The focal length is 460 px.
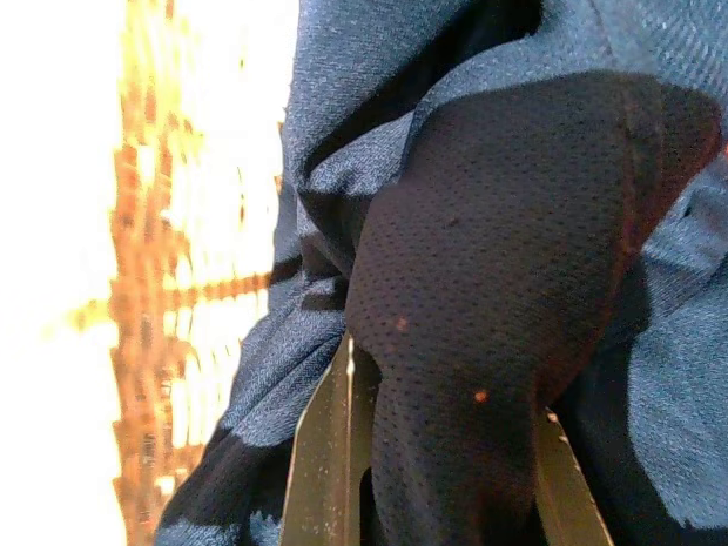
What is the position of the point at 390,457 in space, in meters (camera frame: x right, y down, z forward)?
(0.004, 0.028, 0.070)

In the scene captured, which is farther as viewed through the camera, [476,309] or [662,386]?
[662,386]

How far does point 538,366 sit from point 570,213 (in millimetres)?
24

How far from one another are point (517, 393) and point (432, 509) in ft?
0.067

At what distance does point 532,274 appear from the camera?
2.73 inches

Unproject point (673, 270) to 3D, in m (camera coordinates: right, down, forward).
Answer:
(0.067, -0.001, 0.099)

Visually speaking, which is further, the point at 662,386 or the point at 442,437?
the point at 662,386

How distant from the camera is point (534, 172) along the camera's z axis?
0.232 ft

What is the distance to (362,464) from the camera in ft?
0.235

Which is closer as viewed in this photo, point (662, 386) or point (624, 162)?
point (624, 162)

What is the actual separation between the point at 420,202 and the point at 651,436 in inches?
2.64

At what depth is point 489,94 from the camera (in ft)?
0.247

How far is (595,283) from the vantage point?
0.069 meters

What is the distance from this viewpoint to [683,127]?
72mm

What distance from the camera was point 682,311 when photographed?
0.332 ft

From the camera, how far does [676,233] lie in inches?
3.89

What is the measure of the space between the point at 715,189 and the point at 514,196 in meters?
0.059

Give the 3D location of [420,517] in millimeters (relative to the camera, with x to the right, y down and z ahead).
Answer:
(8, 35, 65)

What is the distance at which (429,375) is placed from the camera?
0.223ft

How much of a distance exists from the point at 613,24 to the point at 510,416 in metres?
0.062

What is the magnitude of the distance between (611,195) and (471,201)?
2.0cm
